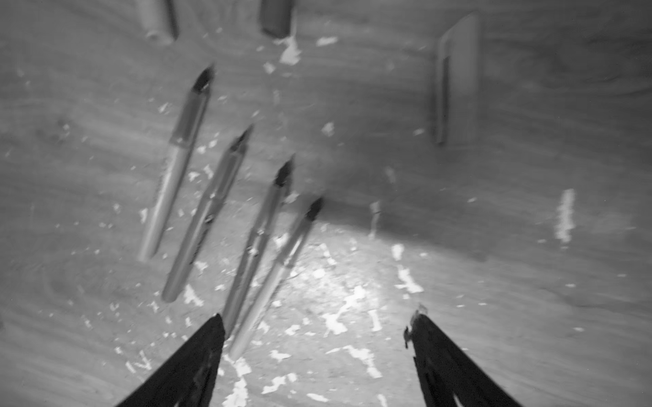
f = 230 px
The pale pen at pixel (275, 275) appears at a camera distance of 15 centimetres.
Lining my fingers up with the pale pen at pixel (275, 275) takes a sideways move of 3 centimetres to the left.
